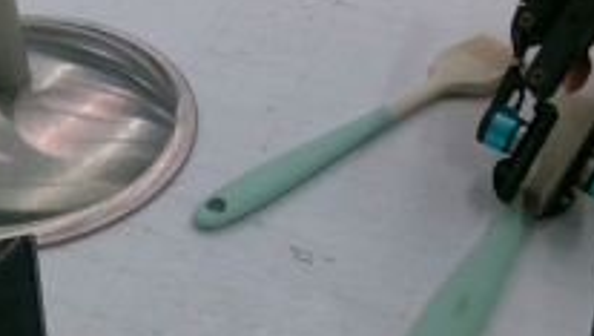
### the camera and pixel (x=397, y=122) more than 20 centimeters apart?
Yes

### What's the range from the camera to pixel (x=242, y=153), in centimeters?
~26.0 centimeters

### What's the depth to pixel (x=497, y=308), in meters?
~0.219 meters

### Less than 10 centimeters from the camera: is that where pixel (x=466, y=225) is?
No

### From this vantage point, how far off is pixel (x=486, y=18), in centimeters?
~37.8 centimeters

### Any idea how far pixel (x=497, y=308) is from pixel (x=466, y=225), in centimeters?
~4.0 centimeters

